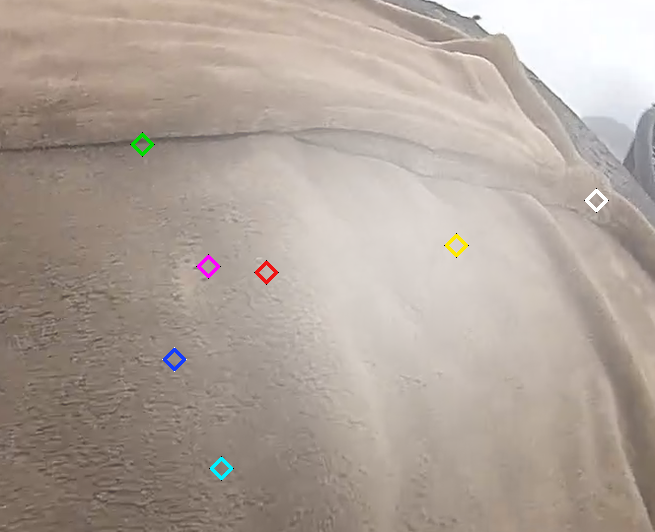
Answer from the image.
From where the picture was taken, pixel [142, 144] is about 20.1 cm away.
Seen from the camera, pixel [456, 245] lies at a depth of 23.8 cm.
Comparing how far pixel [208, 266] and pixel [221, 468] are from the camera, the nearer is pixel [221, 468].
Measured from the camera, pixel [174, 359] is 14.2 cm away.
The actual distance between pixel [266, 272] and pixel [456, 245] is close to 9.3 cm.
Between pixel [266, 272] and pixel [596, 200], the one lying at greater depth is pixel [596, 200].
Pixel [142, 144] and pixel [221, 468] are 12.2 cm apart.
